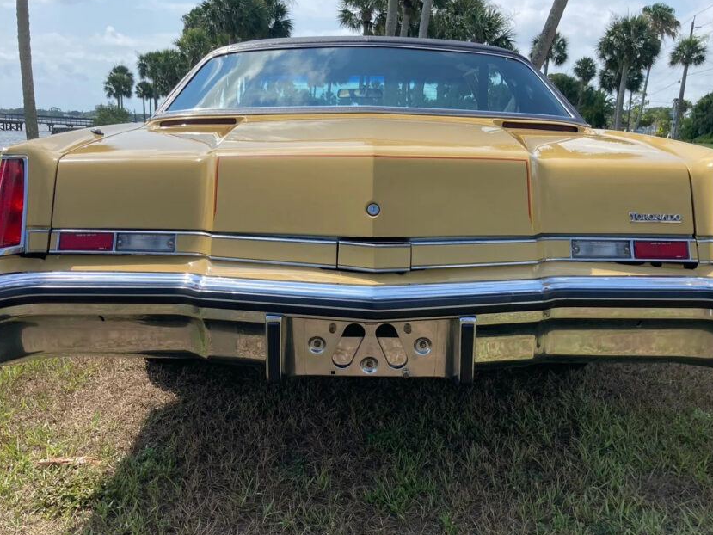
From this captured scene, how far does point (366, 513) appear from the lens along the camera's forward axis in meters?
2.06

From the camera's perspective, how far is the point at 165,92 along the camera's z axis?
2131 inches

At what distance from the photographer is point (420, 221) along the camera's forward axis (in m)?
1.80

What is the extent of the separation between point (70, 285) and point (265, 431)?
1.08 m

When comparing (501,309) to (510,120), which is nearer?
(501,309)

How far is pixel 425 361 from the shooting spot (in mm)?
1813

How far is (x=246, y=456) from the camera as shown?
2393 millimetres

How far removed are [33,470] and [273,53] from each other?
2.15 m

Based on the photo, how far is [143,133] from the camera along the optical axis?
2.42 m

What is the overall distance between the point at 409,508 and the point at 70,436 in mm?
1470

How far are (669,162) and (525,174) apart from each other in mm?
483

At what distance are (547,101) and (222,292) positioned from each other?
76.8 inches

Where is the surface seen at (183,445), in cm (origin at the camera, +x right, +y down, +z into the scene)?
(-70, 72, 246)

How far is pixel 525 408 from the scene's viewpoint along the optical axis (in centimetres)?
267

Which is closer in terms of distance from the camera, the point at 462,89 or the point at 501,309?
the point at 501,309

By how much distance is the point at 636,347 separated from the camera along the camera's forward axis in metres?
1.89

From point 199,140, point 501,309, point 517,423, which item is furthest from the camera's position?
point 517,423

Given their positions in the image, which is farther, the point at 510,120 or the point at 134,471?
the point at 510,120

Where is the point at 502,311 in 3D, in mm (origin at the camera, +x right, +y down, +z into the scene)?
(432, 131, 1787)

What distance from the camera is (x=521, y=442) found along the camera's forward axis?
2.48 m

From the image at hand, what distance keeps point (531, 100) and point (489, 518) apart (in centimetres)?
194

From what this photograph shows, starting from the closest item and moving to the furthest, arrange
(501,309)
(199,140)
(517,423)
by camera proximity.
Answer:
(501,309) < (199,140) < (517,423)

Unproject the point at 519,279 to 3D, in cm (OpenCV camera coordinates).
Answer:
(49, 4, 183)
